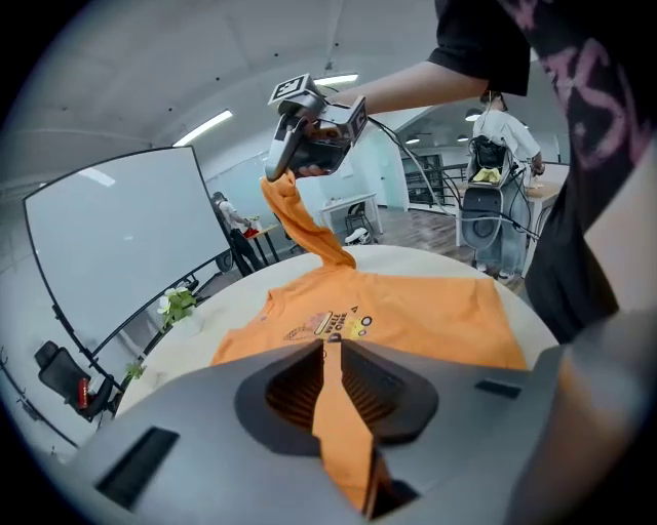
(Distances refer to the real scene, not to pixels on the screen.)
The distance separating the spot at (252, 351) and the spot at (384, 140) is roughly 4.69 meters.
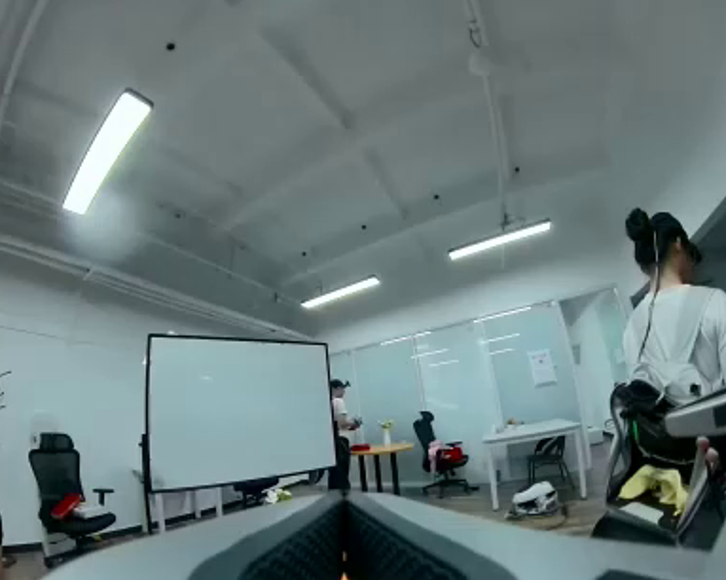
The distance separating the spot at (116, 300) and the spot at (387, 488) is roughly 4.47 meters.
